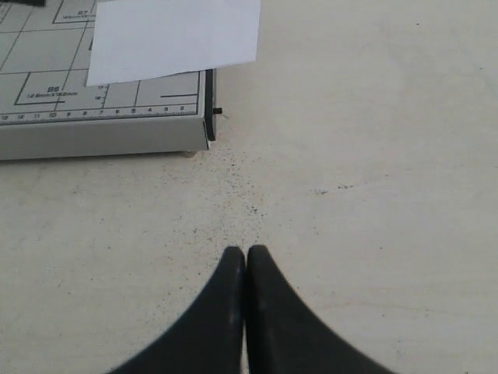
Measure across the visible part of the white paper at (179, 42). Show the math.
Actual span ~ 12.1 cm
Edge pixels: (92, 42), (257, 42)
Span in the image = 257 - 92 = 165 px
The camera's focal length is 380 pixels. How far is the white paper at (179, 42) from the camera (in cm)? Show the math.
Depth = focal length * actual span / span in the image = 380 * 12.1 / 165 = 27.9 cm
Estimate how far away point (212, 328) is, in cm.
7.3
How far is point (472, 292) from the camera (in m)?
0.200
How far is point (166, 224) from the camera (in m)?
0.233
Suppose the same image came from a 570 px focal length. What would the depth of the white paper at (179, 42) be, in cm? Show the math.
Depth = focal length * actual span / span in the image = 570 * 12.1 / 165 = 41.8 cm
